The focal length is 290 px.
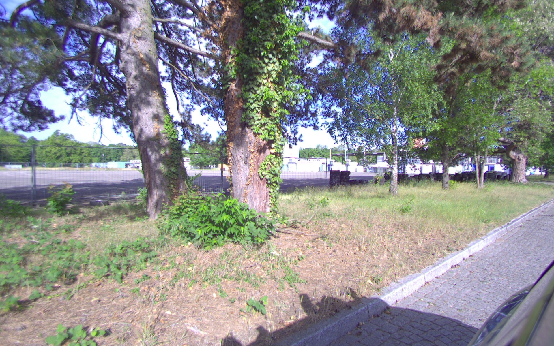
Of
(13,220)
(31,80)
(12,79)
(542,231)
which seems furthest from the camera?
(12,79)

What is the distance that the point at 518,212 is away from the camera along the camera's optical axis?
29.8ft

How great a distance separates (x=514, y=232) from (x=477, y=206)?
112cm

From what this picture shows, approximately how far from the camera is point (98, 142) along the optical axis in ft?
37.3

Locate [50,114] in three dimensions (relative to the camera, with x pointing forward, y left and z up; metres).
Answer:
(9.87, 7.67, 1.85)

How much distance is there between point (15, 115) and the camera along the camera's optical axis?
9.71 metres

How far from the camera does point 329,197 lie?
1055 cm

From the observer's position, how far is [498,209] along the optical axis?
8938 millimetres

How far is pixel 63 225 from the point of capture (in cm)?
507

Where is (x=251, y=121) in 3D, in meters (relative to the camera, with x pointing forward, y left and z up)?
(4.60, 0.35, 0.74)

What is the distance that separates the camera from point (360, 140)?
43.8ft

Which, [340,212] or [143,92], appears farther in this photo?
[340,212]

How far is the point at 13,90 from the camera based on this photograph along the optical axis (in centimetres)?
854

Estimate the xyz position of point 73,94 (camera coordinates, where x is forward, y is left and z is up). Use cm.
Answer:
(1104, 770, 279)

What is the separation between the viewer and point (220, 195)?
4264 mm

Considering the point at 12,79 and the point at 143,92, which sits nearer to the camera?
the point at 143,92

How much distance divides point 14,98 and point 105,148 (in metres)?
2.92

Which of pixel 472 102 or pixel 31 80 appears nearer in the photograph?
pixel 31 80

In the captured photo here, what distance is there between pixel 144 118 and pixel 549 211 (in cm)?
1453

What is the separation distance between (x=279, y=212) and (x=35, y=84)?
7.97m

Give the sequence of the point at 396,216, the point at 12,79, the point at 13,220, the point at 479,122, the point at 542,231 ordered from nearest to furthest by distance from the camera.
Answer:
the point at 13,220, the point at 396,216, the point at 542,231, the point at 12,79, the point at 479,122

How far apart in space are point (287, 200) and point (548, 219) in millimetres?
8200

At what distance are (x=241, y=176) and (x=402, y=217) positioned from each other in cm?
419
